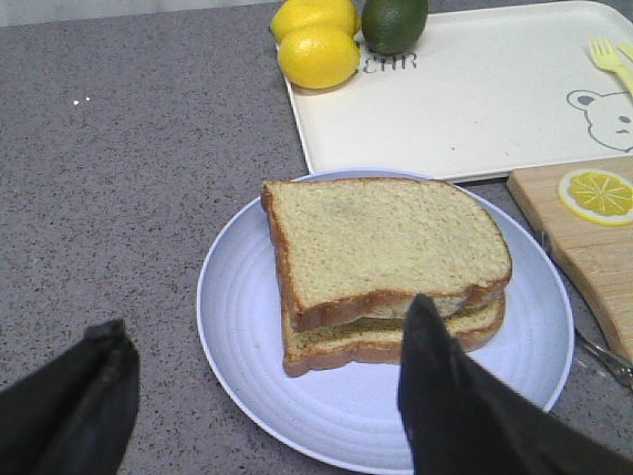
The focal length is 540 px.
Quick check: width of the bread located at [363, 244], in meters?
0.141

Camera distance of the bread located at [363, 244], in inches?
12.6

